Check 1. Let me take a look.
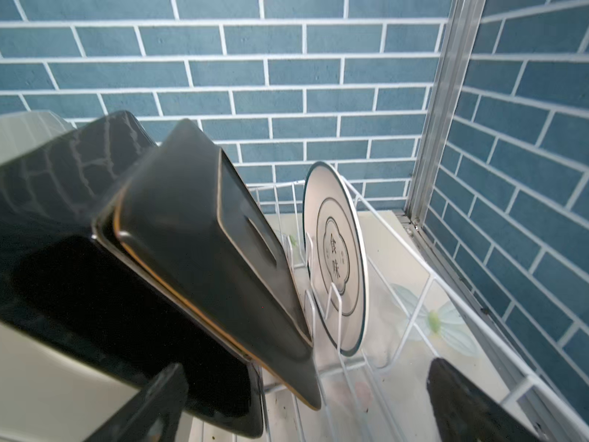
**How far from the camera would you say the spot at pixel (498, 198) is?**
33.5 centimeters

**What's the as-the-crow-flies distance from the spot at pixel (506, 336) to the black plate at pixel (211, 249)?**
41.0 centimeters

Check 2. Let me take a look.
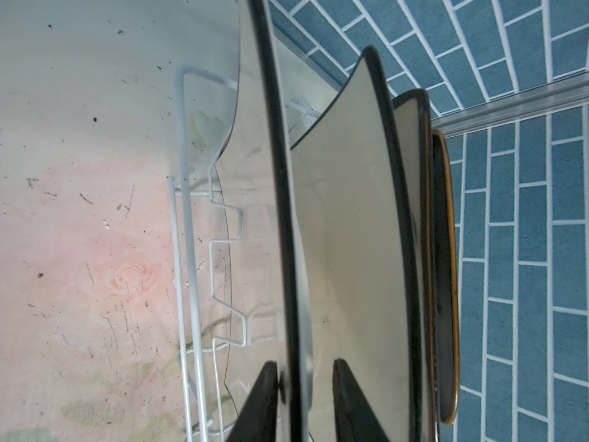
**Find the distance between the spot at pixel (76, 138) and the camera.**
20.7 centimeters

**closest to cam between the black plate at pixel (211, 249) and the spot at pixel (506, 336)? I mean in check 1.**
The black plate at pixel (211, 249)

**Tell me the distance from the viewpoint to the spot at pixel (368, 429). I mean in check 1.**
20.8 centimeters

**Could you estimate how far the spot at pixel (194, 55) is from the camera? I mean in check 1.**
41.3 centimeters

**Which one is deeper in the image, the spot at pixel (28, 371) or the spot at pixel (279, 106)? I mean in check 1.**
The spot at pixel (279, 106)

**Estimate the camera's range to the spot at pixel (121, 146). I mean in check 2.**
22.7 centimeters

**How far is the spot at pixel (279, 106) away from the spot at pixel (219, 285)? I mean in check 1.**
39.4 centimeters

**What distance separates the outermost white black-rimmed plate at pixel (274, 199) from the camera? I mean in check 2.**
6.2 centimeters

